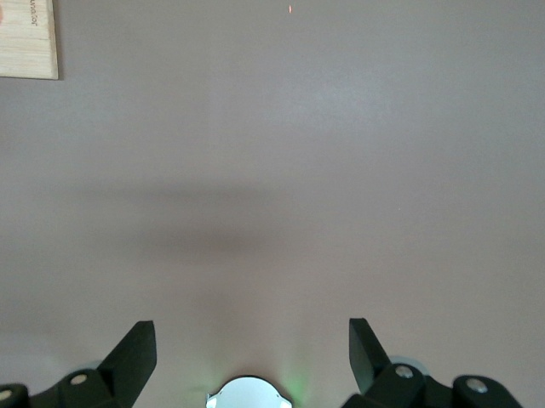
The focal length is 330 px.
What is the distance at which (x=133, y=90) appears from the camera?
59.0cm

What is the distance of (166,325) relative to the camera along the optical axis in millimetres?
693

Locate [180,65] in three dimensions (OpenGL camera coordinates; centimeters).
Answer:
(-16.5, 24.7, -57.9)

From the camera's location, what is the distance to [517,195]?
61.8 centimetres

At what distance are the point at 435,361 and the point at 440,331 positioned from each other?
7.2cm

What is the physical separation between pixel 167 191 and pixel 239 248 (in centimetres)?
17.8

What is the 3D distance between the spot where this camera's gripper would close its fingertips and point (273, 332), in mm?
569

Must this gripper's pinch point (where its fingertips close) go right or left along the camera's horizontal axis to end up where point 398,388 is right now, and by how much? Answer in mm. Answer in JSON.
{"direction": "right", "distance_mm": 48}

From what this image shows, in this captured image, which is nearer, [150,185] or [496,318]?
[150,185]

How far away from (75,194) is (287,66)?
468 millimetres

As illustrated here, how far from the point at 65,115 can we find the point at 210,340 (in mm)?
528

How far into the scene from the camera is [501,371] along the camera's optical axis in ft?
2.305

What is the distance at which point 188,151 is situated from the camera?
0.612 metres

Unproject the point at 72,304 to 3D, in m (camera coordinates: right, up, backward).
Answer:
(-0.425, -0.210, -0.687)

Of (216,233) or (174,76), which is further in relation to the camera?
(216,233)

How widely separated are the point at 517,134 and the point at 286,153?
1.383ft

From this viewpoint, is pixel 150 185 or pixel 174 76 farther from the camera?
pixel 150 185

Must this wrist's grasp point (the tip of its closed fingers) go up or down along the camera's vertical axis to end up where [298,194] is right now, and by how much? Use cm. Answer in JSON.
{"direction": "up", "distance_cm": 8.1}

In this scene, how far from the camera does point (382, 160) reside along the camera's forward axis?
1.999 feet

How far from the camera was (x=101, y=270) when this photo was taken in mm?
669

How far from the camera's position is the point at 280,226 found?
25.25 inches

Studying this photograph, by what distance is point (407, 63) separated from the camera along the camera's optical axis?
57.1 cm

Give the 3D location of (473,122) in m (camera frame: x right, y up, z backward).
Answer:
(0.359, 0.150, -0.591)

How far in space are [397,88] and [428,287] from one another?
394 mm

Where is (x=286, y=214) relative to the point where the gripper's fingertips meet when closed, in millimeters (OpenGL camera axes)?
(34, 42, -472)
